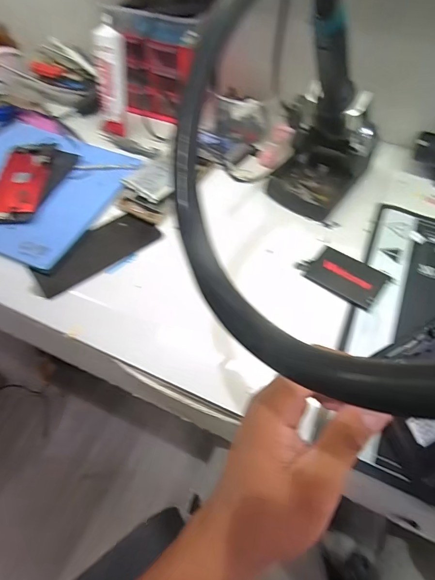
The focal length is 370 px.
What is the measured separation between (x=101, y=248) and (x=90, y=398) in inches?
30.75

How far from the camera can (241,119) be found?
585 millimetres

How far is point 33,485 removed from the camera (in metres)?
1.02

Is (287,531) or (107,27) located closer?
(287,531)

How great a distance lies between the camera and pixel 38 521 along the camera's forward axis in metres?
0.99

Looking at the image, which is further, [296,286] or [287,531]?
[296,286]

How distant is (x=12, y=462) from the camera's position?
3.422 ft

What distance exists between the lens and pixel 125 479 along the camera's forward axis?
1.04 m

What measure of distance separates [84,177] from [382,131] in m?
0.45

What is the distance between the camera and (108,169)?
1.695 ft

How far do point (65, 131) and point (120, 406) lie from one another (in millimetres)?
790

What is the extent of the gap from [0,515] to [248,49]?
1215 millimetres

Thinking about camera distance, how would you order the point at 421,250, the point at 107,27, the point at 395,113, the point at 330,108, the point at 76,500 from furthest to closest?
the point at 76,500 → the point at 395,113 → the point at 107,27 → the point at 421,250 → the point at 330,108

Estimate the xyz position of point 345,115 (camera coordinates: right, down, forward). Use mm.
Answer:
(144, -197, 416)

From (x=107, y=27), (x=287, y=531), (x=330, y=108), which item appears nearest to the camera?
(x=287, y=531)

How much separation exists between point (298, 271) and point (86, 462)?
932 mm

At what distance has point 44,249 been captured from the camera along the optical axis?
46.0 cm

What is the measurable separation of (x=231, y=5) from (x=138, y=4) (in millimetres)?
511

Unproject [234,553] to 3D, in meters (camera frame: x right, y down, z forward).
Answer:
(0.010, 0.150, 0.210)

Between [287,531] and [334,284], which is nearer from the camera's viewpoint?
[287,531]

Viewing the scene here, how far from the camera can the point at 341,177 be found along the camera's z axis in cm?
48.1

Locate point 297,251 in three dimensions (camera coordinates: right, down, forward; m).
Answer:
(0.098, -0.048, 0.455)

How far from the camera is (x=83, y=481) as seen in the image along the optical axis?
1.04 m
